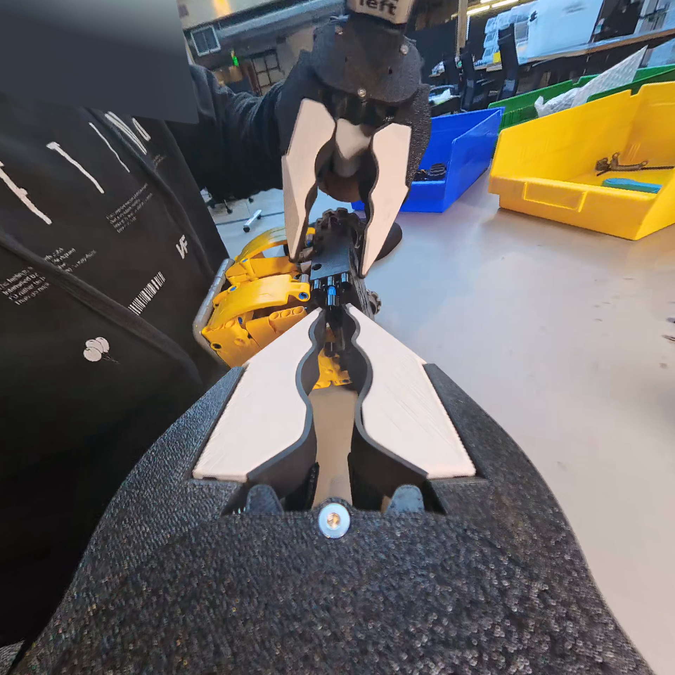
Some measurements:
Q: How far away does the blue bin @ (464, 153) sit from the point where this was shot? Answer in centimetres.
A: 45.2 centimetres from the camera.
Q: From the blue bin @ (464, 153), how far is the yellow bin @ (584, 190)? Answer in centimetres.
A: Estimated: 20.0 centimetres.
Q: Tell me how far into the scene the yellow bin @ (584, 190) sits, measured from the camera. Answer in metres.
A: Its depth is about 0.317 metres.
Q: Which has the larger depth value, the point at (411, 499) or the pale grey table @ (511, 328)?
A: The pale grey table @ (511, 328) sits farther back.
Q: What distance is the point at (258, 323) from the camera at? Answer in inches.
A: Its depth is about 6.6 inches.
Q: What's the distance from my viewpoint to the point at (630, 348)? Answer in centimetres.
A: I'd estimate 21.1 centimetres.
